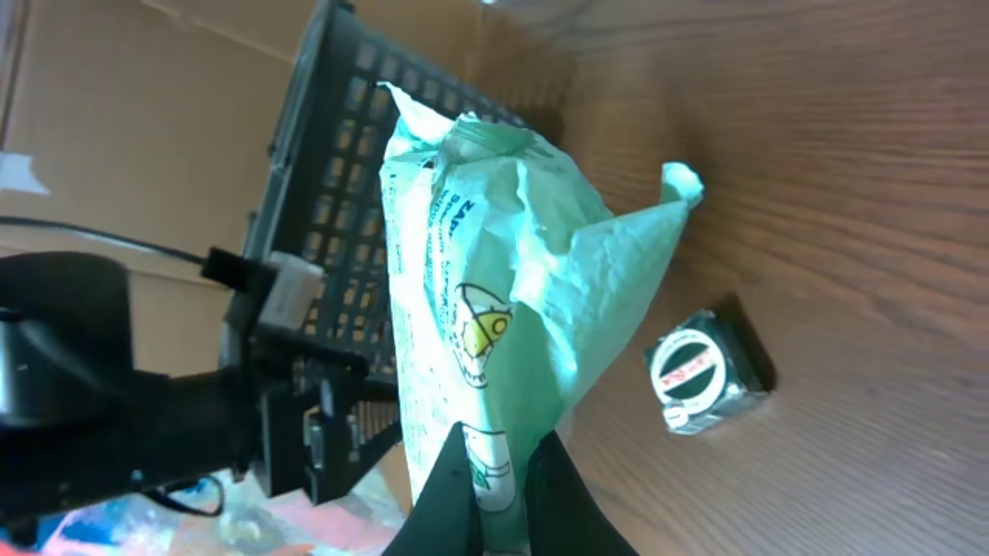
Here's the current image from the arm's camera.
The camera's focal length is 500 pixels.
Operator: Find the true width of the dark green Zam-Buk box. Answer in millimeters.
Robot: 73 millimetres
Operator: How far is the dark green Zam-Buk box from me, looking through this camera? Answer in millimeters.
Robot: 316 millimetres
